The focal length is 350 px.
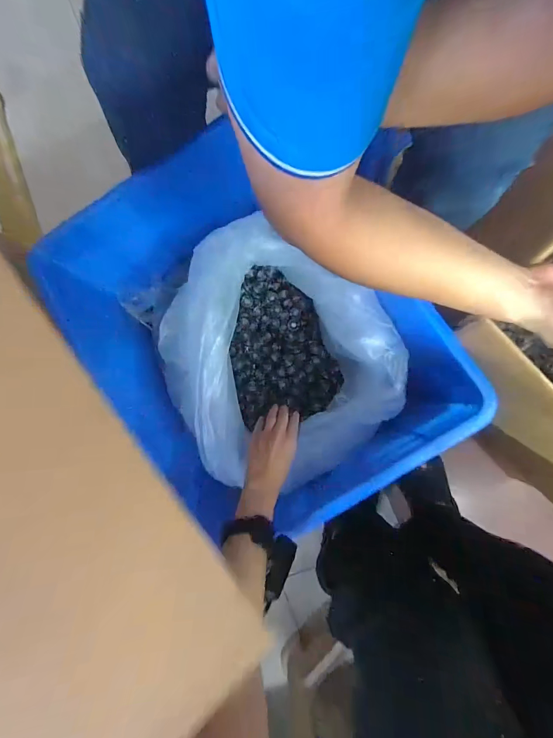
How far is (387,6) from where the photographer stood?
0.190 metres

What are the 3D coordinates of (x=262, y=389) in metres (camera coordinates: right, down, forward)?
(-0.031, 0.047, 0.783)

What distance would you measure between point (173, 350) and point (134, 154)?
32.4 cm

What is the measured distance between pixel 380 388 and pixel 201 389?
297 mm

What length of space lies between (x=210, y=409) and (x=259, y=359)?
0.822ft

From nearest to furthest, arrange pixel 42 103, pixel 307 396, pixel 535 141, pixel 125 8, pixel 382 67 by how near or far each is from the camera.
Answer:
pixel 382 67
pixel 535 141
pixel 125 8
pixel 307 396
pixel 42 103

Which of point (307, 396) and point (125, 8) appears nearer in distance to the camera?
point (125, 8)

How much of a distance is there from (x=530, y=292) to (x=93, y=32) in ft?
1.937

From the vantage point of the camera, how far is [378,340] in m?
0.547

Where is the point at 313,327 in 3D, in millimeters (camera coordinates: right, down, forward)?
(81, -90, 755)

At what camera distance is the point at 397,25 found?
7.73 inches

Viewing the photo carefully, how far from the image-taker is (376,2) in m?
0.188

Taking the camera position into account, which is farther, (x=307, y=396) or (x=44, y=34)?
(x=44, y=34)

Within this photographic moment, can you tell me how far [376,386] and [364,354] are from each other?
2.30 inches

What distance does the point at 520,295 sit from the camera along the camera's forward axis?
1.107 feet

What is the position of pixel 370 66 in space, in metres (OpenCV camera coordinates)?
(0.057, -0.183, 0.210)

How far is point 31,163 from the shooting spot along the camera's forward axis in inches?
40.49

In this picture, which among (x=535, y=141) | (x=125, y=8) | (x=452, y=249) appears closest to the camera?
(x=452, y=249)

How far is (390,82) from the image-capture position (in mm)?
223

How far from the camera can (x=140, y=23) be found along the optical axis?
0.459m

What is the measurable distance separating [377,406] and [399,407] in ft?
0.117

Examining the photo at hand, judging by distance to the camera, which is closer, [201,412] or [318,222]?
[318,222]

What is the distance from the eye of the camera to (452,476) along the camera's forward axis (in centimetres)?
97.5
